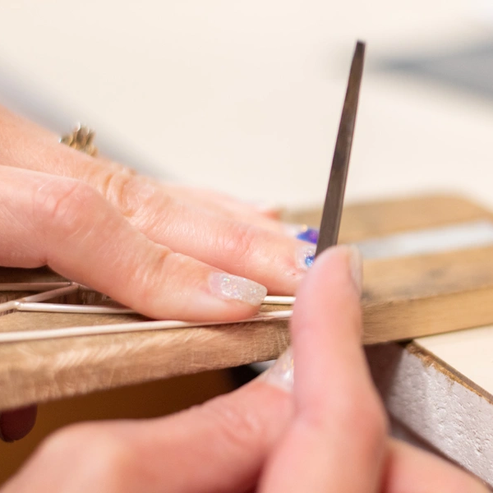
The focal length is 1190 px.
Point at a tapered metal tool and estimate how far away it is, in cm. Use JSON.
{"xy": [341, 156], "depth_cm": 25.4}
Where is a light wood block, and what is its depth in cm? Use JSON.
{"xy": [200, 350], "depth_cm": 24.8}
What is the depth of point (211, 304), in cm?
24.9
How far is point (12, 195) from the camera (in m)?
0.26
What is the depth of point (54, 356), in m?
0.23
